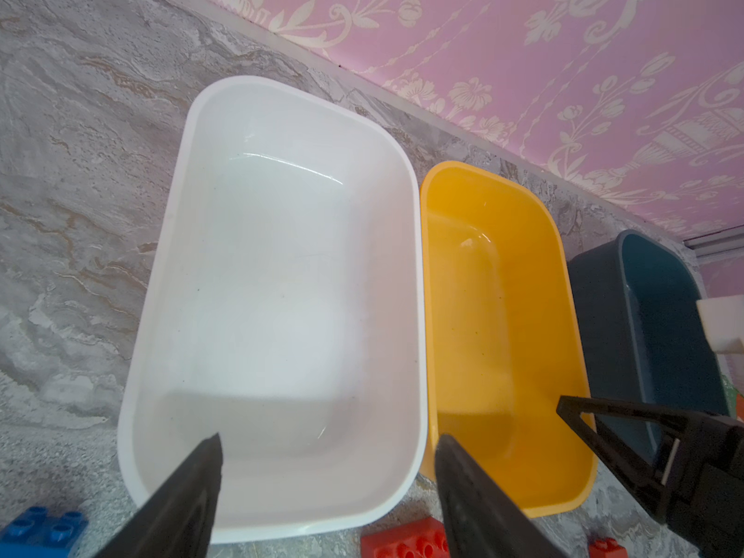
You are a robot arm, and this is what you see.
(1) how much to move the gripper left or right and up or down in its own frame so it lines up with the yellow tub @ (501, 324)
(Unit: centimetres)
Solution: In the end effector's frame, pointing the fingers straight at the yellow tub @ (501, 324) calls for a shift of 18.0 cm to the right and 10.0 cm down.
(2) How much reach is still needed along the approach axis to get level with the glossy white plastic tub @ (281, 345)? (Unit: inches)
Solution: The forward distance from the fingertips along the tool axis to the glossy white plastic tub @ (281, 345) is 4.9 in.
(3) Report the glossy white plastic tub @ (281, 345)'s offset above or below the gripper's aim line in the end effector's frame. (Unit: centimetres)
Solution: The up/down move of the end effector in its own frame that lines it up with the glossy white plastic tub @ (281, 345) is 6.1 cm down.
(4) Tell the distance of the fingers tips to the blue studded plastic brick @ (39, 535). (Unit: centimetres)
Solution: The gap from the gripper tips to the blue studded plastic brick @ (39, 535) is around 15.8 cm.
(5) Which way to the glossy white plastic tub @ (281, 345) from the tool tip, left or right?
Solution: Relative to my fingers, the glossy white plastic tub @ (281, 345) is on my left.
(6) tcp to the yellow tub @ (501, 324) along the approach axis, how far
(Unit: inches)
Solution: The fingertips would come level with the yellow tub @ (501, 324) after a forward move of 8.0 in.
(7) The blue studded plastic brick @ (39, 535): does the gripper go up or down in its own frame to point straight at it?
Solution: To aim directly at the blue studded plastic brick @ (39, 535), the end effector must shift, in its own frame, down.
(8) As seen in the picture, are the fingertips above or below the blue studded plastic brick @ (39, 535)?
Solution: The fingertips appear above the blue studded plastic brick @ (39, 535) in the picture.
